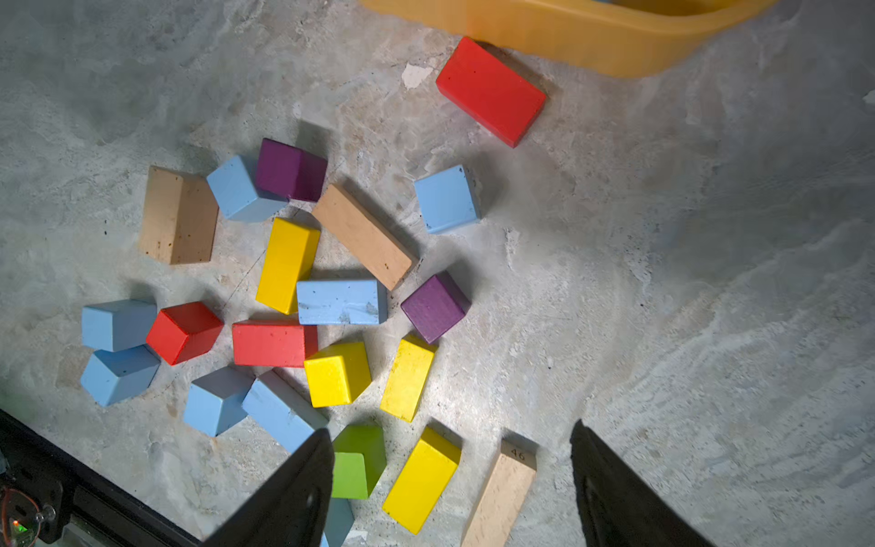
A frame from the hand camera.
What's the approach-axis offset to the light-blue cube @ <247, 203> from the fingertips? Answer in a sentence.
Along where the gripper points, the separation between its tips and the light-blue cube @ <247, 203> is 135mm.
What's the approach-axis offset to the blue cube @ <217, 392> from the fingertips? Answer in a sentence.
Along where the gripper points, the separation between its tips and the blue cube @ <217, 392> is 97mm.
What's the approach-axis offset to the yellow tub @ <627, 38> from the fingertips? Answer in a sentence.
Along where the gripper points, the separation between its tips and the yellow tub @ <627, 38> is 98mm.
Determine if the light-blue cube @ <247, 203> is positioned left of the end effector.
Yes
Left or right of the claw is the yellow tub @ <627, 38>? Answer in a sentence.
The lateral correction needed for the yellow tub @ <627, 38> is to the right.
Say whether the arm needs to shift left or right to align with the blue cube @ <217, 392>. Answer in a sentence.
Relative to the gripper, the blue cube @ <217, 392> is on the left.
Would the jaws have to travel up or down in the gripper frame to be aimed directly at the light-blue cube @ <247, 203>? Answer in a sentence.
To aim directly at the light-blue cube @ <247, 203>, the end effector must shift, in its own frame, up.
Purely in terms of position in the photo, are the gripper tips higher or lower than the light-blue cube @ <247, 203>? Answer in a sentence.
In the photo, the gripper tips appear lower than the light-blue cube @ <247, 203>.
